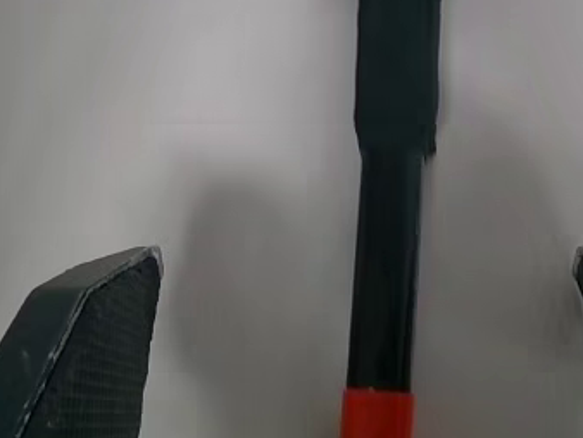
The camera is separated from the point at x=244, y=419 by 11 cm.
In this image, the depth of the point at x=551, y=181 is roughly 11 cm.
The scene depth at the point at x=364, y=359 is 10 cm.
Seen from the camera, the point at x=539, y=268 lies at a depth of 10 cm.
